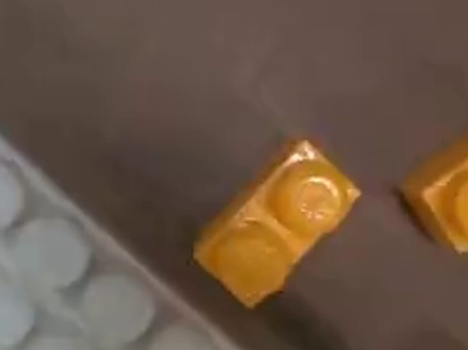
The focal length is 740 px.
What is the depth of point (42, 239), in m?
0.267
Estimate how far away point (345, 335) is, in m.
0.326
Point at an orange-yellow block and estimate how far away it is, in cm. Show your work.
Location: (252, 246)
Endpoints: (220, 281), (334, 164)
Size in the image = √((334 − 220)² + (281 − 164)²) = 163 px
Physical size ≈ 5.9 cm
Distance from the camera = focal length × physical size / size in the image = 740 × 5.9 / 163 = 26.8 cm
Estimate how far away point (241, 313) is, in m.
0.318
